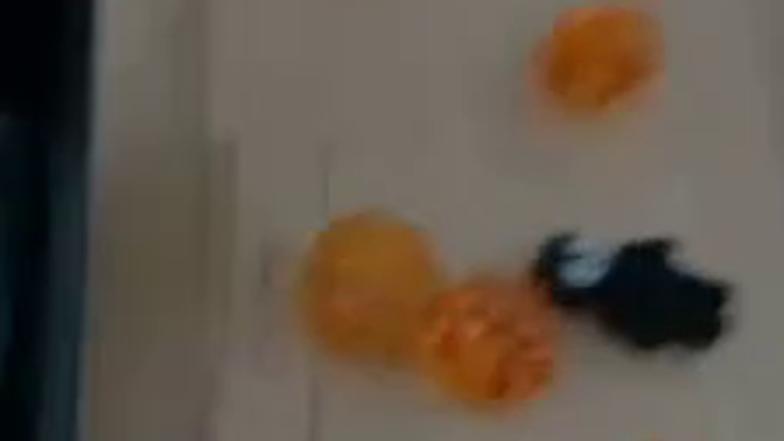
[request] Tell me the width of the orange ball at pixel (372, 281) in the real world. In mm, please. No need to be exact.
[reply] 21 mm.
[request] Ignore everything else; how wide is the orange pumpkin at pixel (603, 40) in mm? No need to be exact.
[reply] 22 mm.
[request] The orange pumpkin at pixel (603, 40) and the orange ball at pixel (372, 281): distance?
[A] 19 mm
[B] 71 mm
[C] 10 mm
[D] 37 mm
[reply] [B] 71 mm
[request] Out of the orange ball at pixel (372, 281) and the orange pumpkin at pixel (603, 40), which one is the farther away?
[A] the orange pumpkin
[B] the orange ball
[reply] [A] the orange pumpkin
